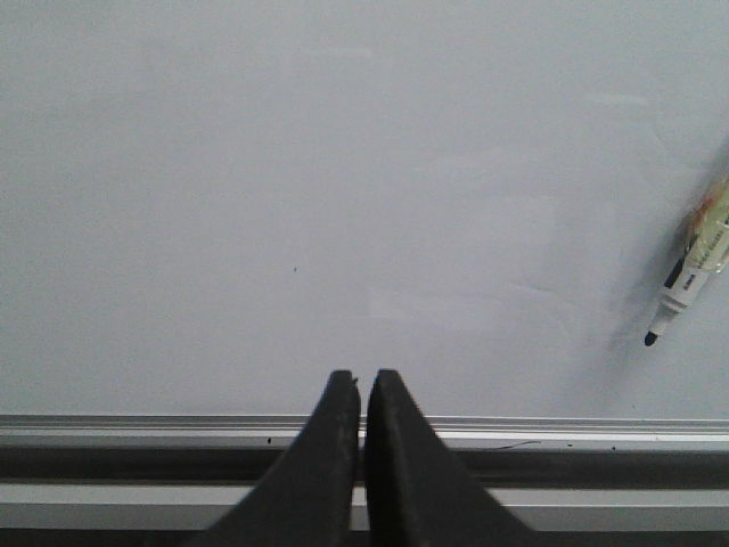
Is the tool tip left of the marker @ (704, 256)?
yes
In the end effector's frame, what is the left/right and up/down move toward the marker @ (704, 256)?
0.157 meters right, then 0.022 meters down
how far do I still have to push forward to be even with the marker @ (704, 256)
roughly 0.142 meters
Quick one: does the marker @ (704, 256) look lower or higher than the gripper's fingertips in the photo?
higher
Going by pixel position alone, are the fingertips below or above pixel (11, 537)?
above
